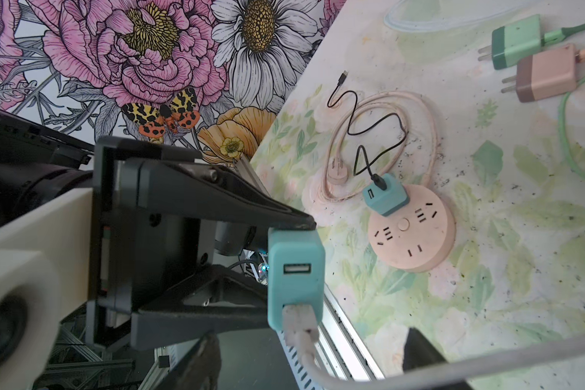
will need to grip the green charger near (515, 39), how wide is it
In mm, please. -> My estimate is 45 millimetres.
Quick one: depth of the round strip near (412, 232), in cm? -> Around 30.8 centimetres.
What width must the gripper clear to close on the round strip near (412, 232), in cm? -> The round strip near (412, 232): about 10.0 centimetres.
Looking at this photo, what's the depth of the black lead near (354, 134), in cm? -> I'd estimate 45.0 centimetres.
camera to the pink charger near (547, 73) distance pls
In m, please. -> Around 0.263 metres.
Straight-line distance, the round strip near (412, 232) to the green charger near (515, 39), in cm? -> Around 23.8 centimetres, point to point.
